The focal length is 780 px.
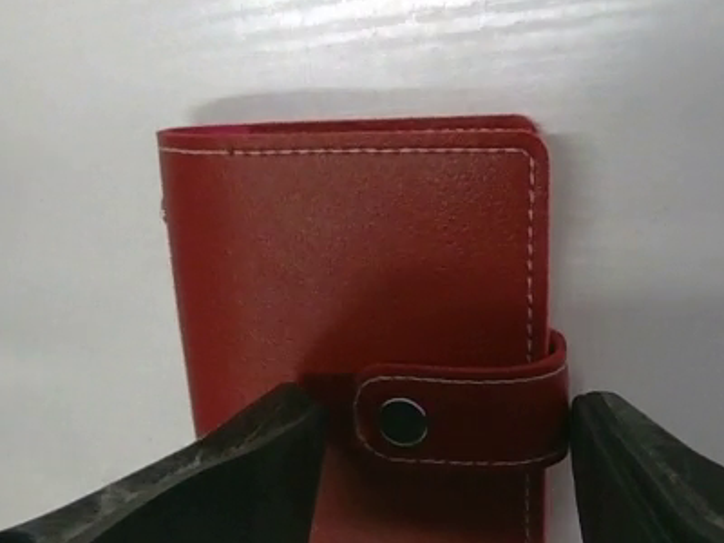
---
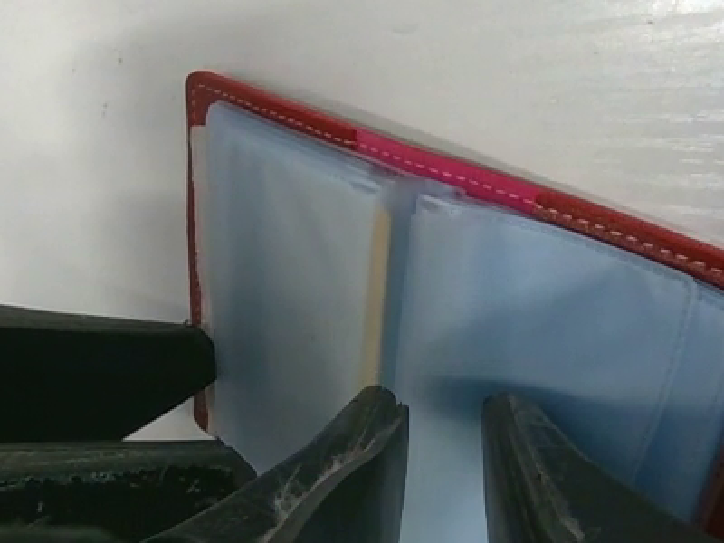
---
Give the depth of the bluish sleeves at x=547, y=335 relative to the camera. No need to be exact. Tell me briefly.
Close to 139 millimetres.
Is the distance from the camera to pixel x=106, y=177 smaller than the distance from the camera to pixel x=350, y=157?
no
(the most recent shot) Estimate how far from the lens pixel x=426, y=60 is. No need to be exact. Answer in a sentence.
That's 155 millimetres.
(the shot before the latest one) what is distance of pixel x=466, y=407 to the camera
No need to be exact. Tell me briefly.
Somewhere near 134 millimetres.
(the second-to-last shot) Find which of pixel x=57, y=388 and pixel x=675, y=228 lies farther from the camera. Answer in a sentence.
That would be pixel x=57, y=388.
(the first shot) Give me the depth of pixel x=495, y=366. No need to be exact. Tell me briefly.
About 136 millimetres from the camera.
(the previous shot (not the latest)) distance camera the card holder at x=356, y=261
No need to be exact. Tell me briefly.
Maybe 139 millimetres.
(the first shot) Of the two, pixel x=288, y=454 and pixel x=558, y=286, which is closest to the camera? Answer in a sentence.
The closer one is pixel x=288, y=454.
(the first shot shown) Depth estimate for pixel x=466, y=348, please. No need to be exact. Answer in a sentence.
Its depth is about 138 millimetres.
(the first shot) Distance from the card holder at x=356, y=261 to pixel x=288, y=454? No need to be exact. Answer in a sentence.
That's roughly 36 millimetres.
